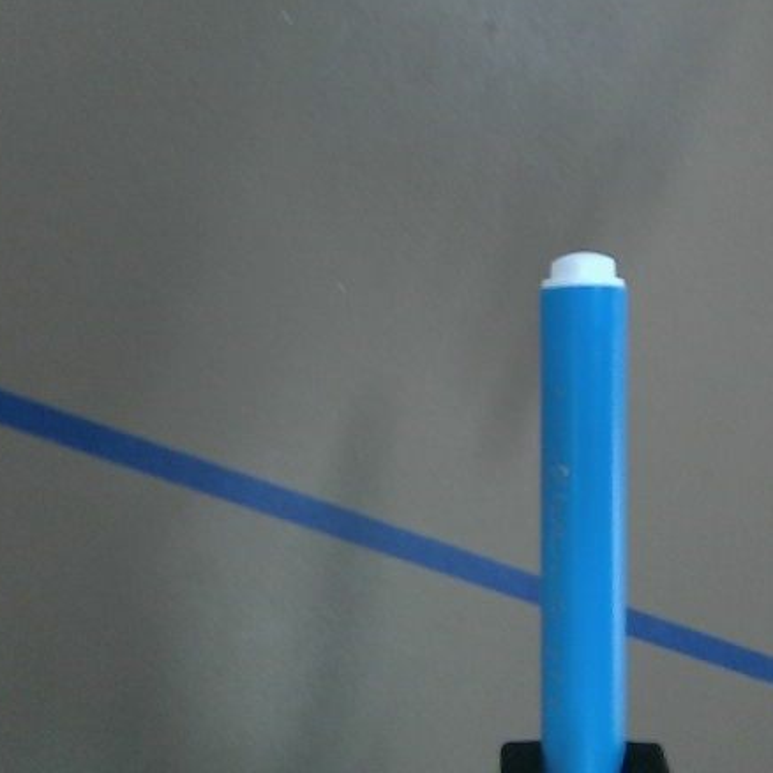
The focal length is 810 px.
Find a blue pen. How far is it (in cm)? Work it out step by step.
Position in the image: (583, 292)
Opposite edges: (542, 512), (625, 512)
Apparent size = 625 - 542 = 83 px
Real size: about 1.3 cm
Depth = focal length * real size / apparent size = 810 * 1.3 / 83 = 12.7 cm
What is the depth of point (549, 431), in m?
0.13
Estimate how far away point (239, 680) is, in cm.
25.9
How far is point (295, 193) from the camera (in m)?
0.24
